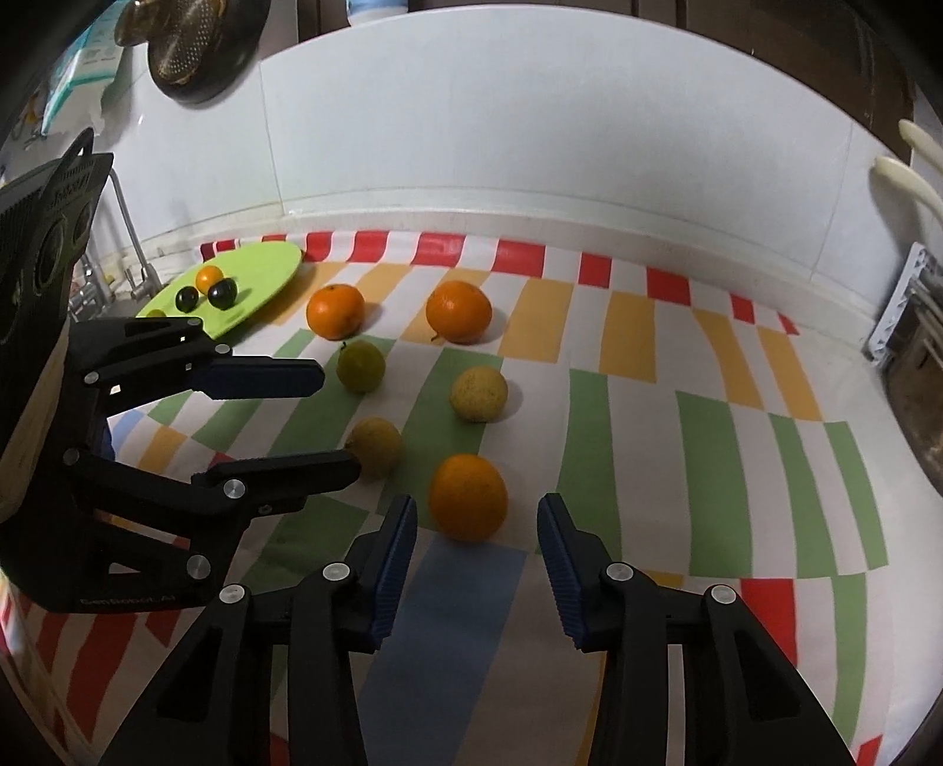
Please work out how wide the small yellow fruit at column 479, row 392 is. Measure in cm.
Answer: 2.8cm
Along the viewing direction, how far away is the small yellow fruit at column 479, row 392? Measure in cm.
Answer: 17.0cm
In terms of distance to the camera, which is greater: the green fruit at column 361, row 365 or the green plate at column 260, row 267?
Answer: the green plate
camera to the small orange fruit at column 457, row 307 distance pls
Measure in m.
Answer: 0.206m
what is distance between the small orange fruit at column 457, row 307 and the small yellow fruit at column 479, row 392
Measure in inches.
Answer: 2.5in
